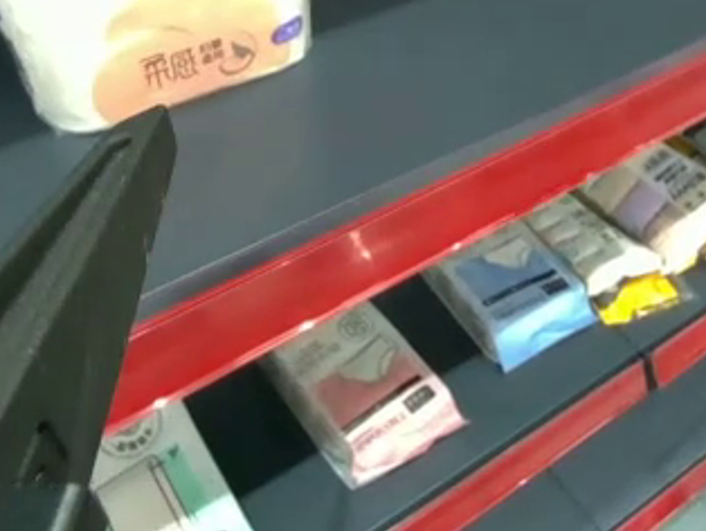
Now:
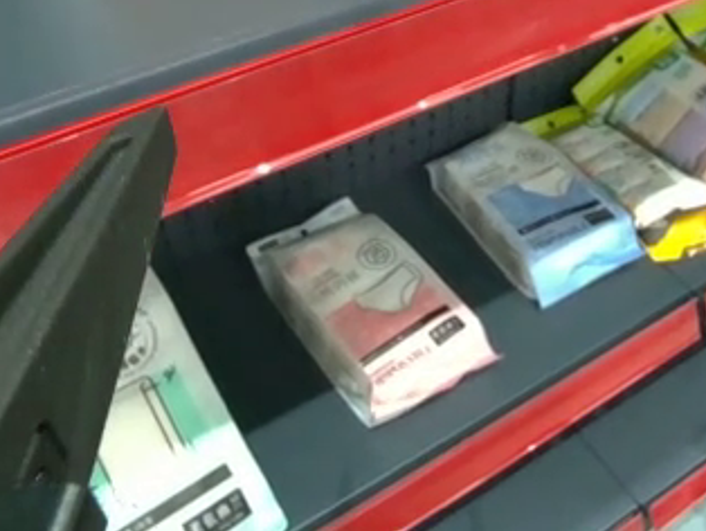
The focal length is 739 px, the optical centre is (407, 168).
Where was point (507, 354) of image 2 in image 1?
[473, 419]
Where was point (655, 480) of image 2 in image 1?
[617, 508]
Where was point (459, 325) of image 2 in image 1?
[430, 393]
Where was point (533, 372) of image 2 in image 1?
[500, 431]
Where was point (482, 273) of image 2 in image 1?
[454, 344]
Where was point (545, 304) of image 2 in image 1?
[507, 369]
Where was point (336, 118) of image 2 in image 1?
[322, 298]
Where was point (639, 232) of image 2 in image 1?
[592, 299]
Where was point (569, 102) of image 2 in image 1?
hidden
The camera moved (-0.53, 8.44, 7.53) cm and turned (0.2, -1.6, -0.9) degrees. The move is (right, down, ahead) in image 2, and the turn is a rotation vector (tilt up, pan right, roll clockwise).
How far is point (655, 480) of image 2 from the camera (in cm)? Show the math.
In image 1: (617, 508)
Lens distortion: small
With the camera's turn undone = (617, 508) rotated by (-0.2, 1.6, 0.9) degrees = (634, 517)
Shift in y = 517 - 480 = 37 px
Pixels from centre = 517 - 168 = 349 px
Depth = (focal length * move down - pixels from centre * move ahead) / shift = (739 * 8.44 - 349 * 7.53) / 37 = (6237.16 - 2627.97) / 37 = 3609.19 / 37 = 97.5 cm
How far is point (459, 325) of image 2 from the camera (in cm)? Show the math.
In image 1: (430, 393)
Lens distortion: small
With the camera's turn undone = (430, 393) rotated by (-0.2, 1.6, 0.9) degrees = (447, 397)
Shift in y = 397 - 325 = 72 px
Pixels from centre = 397 - 168 = 229 px
Depth = (focal length * move down - pixels from centre * move ahead) / shift = (739 * 8.44 - 229 * 7.53) / 72 = (6237.16 - 1724.37) / 72 = 4512.79 / 72 = 62.7 cm
